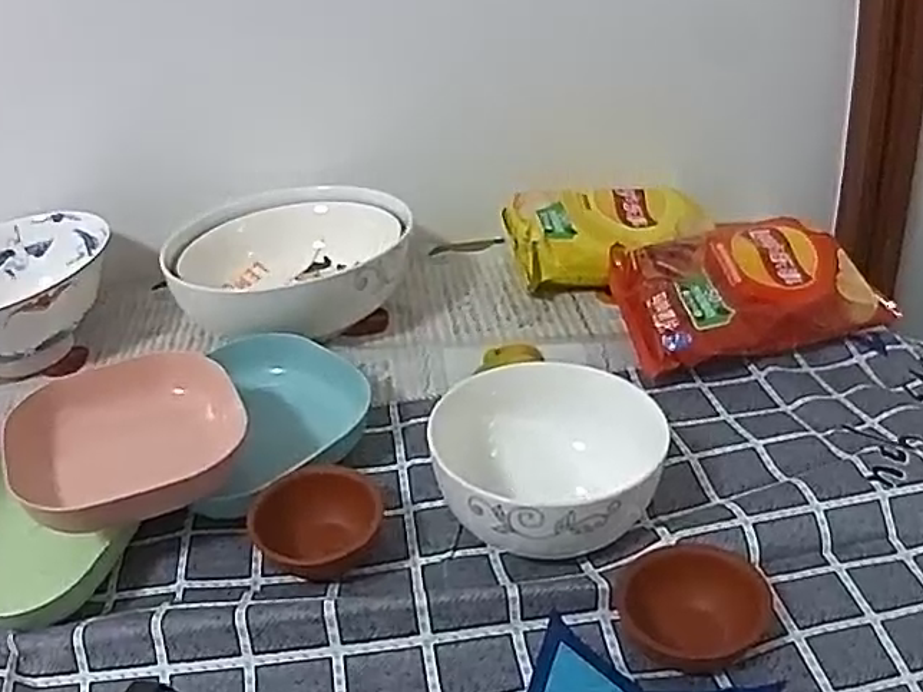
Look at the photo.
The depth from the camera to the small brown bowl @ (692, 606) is 41.7 cm.
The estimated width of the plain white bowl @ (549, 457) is 11.9 cm.
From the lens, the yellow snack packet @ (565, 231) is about 67.5 cm away.
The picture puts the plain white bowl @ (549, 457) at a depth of 49.3 cm.
